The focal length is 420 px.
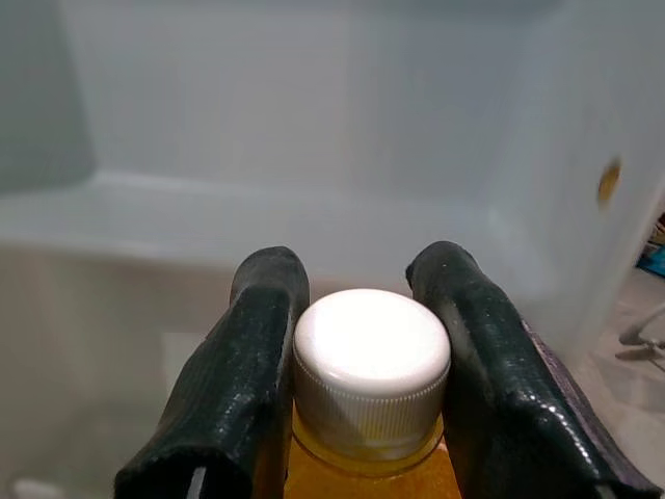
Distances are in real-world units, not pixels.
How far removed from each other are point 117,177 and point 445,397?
0.772ft

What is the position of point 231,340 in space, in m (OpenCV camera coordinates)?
(-0.015, 0.014, 0.064)

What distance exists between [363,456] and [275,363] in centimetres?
2.2

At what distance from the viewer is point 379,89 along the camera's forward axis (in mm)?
204

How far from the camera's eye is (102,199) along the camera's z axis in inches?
9.31

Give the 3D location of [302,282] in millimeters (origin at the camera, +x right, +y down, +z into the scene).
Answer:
(-6, 8, 89)

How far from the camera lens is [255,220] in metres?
0.23

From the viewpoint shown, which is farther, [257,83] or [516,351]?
[257,83]

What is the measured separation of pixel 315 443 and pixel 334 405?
0.01 metres

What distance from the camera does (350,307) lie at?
0.08m

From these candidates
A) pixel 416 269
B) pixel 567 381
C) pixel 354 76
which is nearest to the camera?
pixel 567 381

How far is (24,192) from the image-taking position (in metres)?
0.24

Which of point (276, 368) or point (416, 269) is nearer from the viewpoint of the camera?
point (276, 368)

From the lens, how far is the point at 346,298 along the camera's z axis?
0.257 feet

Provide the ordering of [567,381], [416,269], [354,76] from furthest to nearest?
[354,76] > [416,269] > [567,381]

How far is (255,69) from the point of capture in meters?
0.21

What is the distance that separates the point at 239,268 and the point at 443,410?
0.05m

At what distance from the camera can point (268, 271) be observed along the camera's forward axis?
85 mm

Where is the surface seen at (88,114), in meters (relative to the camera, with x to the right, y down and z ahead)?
(-0.134, -0.072, 0.232)

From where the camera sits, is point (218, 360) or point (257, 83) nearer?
point (218, 360)

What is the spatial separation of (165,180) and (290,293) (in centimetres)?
19.0

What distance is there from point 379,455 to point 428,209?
17.5 cm

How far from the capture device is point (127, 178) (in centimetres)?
24.5
